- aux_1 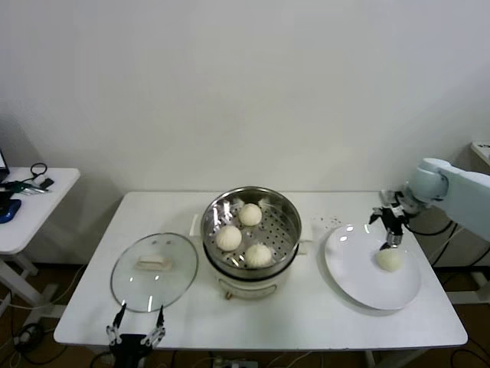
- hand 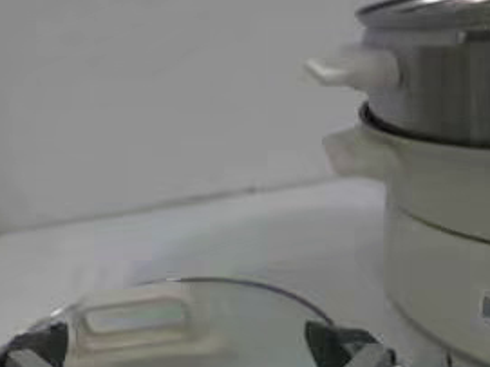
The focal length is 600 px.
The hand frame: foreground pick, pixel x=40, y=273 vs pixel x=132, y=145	pixel x=40, y=273
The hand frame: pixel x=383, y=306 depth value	18.7 inches
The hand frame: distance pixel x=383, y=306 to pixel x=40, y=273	13.9 inches
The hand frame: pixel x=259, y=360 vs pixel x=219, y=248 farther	pixel x=219, y=248
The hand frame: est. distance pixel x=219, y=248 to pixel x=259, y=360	8.3 inches
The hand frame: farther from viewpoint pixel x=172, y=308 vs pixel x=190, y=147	pixel x=190, y=147
